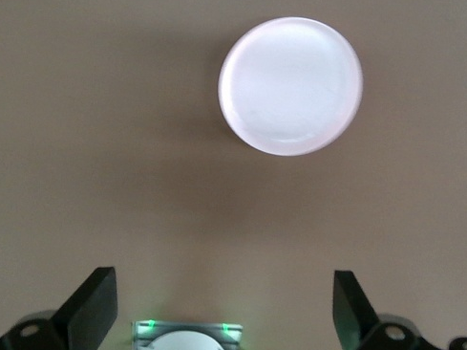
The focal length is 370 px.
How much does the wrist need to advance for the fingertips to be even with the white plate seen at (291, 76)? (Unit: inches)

Around 13.5 inches forward.

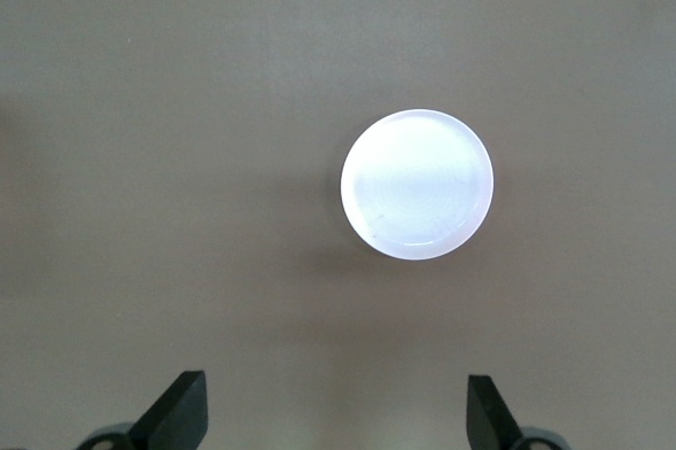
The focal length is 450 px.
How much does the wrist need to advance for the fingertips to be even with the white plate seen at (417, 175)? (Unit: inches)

Around 15.6 inches forward.

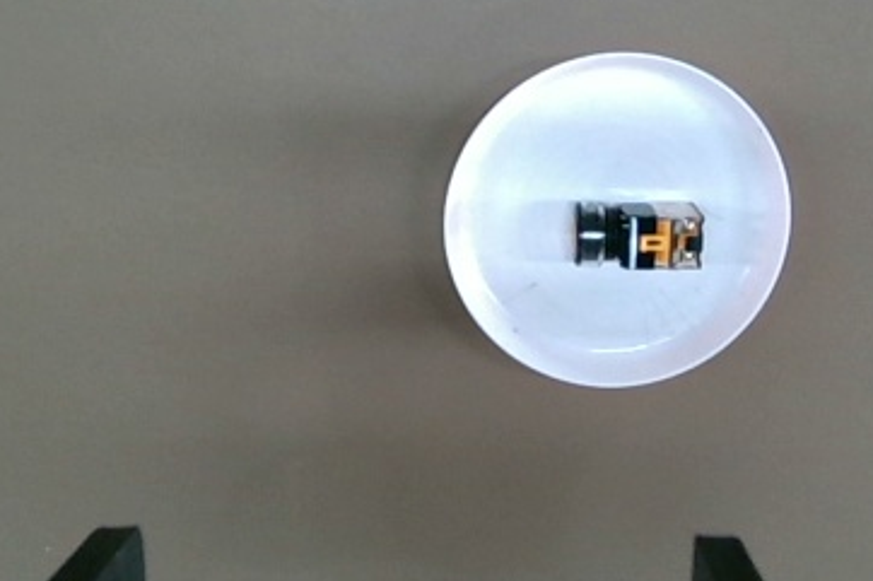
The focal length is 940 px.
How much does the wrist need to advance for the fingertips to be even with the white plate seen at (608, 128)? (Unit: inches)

Around 13.7 inches forward.

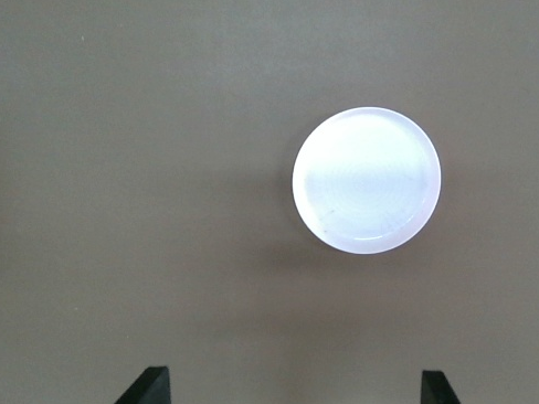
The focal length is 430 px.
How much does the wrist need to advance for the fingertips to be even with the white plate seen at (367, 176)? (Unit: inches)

Around 15.4 inches forward.

